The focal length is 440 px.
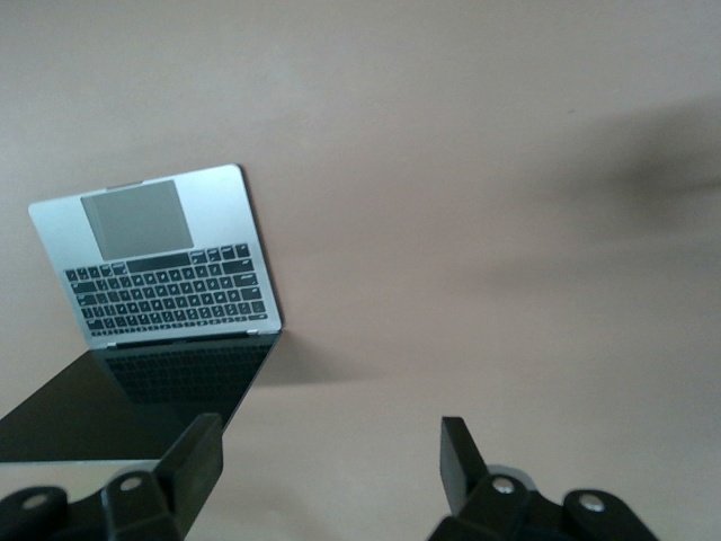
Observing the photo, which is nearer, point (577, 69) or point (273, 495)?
point (577, 69)

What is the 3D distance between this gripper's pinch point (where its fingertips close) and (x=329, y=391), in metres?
0.431

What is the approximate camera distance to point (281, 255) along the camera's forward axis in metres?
0.526

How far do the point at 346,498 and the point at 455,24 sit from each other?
2.050 feet

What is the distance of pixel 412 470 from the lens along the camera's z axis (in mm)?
601

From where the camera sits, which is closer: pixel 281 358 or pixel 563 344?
pixel 563 344

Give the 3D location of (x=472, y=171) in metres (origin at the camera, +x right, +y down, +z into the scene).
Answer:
(0.115, -0.106, 0.458)

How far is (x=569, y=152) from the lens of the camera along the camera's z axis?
1.432 ft

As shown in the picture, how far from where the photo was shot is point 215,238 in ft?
1.720

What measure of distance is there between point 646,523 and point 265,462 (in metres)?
0.525

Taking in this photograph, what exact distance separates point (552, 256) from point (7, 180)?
680 mm

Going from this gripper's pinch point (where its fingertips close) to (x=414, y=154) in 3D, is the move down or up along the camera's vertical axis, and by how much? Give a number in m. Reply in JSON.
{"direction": "up", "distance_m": 0.184}

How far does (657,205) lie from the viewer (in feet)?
1.440

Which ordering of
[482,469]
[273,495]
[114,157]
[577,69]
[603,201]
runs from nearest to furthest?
1. [482,469]
2. [577,69]
3. [603,201]
4. [114,157]
5. [273,495]

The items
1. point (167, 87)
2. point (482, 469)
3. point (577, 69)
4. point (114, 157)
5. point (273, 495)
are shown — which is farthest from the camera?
point (273, 495)

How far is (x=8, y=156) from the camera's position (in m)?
0.547

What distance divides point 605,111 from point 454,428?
403 mm

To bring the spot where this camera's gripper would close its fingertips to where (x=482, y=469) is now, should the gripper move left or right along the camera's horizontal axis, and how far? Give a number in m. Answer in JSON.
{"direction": "right", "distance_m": 0.043}

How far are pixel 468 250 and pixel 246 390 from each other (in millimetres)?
283

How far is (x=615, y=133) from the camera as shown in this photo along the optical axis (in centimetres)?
42.3

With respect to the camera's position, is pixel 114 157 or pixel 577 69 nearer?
pixel 577 69

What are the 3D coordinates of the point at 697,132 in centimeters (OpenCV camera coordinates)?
(31.9, -13.3, 41.2)

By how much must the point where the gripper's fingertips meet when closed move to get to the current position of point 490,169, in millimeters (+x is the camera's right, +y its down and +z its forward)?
(144, -167, 291)

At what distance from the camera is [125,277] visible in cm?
56.6

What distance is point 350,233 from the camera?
503mm

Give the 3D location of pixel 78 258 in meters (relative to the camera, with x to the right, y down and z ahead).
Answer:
(-0.375, -0.018, 0.569)

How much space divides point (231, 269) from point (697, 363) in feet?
1.808
